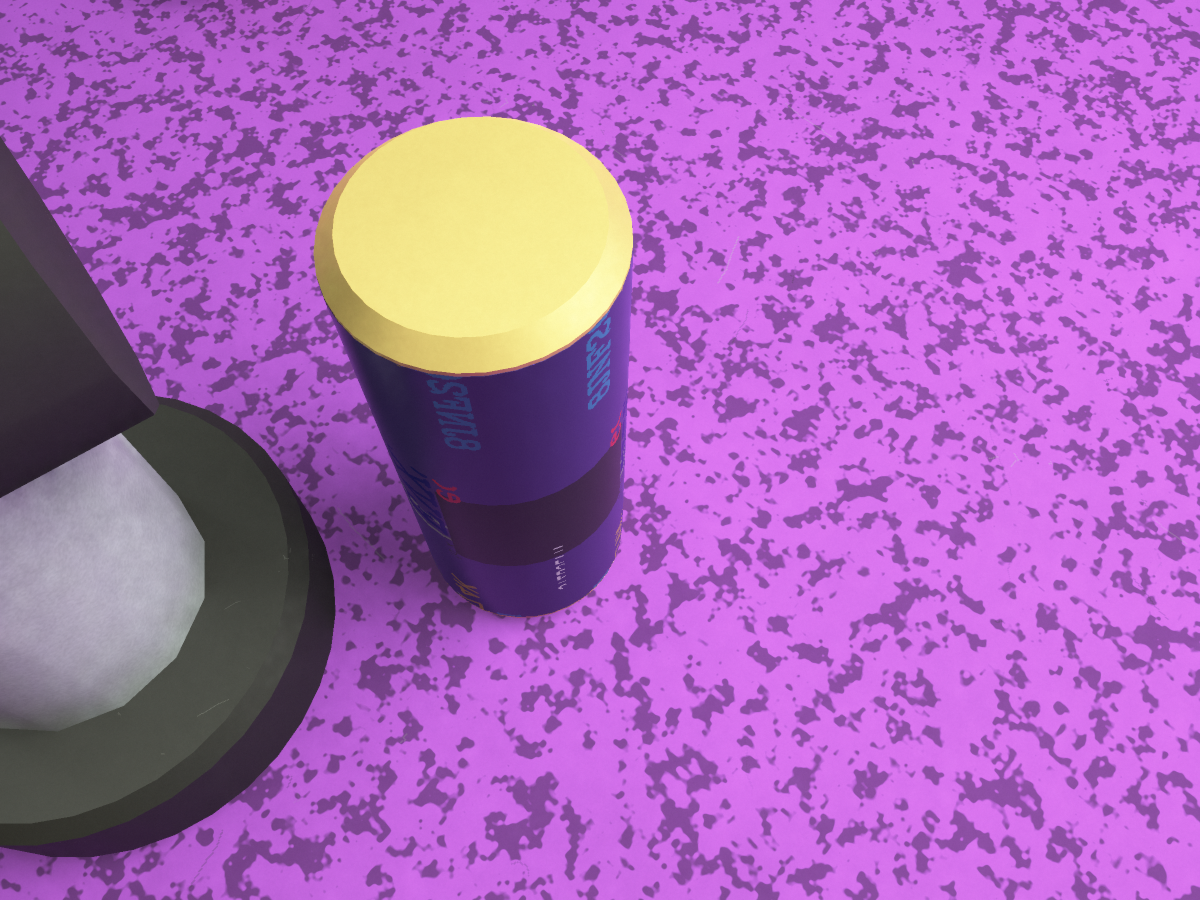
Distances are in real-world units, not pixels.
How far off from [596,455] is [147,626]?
0.104 metres

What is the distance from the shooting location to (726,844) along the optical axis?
0.825ft

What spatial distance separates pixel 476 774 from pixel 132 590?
0.315 ft

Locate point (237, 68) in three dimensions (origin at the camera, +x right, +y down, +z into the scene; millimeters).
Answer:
(-129, -136, 367)

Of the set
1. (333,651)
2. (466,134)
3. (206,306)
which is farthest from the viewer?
(206,306)

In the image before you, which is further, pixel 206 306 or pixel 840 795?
pixel 206 306

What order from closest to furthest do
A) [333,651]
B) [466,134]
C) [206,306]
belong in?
[466,134] < [333,651] < [206,306]

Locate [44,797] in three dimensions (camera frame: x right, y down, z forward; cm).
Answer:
(-12.0, 7.5, 22.3)

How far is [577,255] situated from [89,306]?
0.075 meters

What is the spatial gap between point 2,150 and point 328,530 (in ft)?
0.454

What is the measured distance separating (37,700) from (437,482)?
96mm

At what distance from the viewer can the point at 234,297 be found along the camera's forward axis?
324 millimetres

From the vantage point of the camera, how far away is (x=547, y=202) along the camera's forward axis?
0.558 feet

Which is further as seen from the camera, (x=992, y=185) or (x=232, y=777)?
(x=992, y=185)

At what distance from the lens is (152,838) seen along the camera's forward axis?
24.5 cm

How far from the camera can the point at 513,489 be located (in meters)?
0.200

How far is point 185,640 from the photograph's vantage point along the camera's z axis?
239 millimetres

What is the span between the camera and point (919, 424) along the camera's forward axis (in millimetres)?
303

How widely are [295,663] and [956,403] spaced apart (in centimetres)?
19.8

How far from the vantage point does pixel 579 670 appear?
271 millimetres

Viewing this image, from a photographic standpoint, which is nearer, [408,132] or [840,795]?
[408,132]

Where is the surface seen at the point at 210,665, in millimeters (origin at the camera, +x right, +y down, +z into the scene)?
(-89, 49, 236)

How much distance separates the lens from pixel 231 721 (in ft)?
0.759
